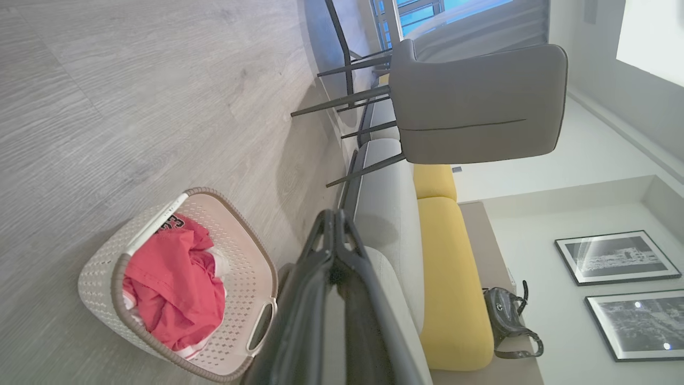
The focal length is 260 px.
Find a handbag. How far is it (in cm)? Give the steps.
Position in the image: (507, 321)
Edge pixels: (507, 289), (520, 358)
Span in the image = √((520 − 507)² + (358 − 289)²) = 70 px
Real span ≈ 39.0 cm
Depth = focal length × real span / span in the image = 260 × 39.0 / 70 = 144.9 cm
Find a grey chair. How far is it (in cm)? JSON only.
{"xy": [476, 101], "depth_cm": 85.8}
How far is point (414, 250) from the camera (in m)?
1.214
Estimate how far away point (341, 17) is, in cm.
207.4
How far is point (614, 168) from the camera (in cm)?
204.1
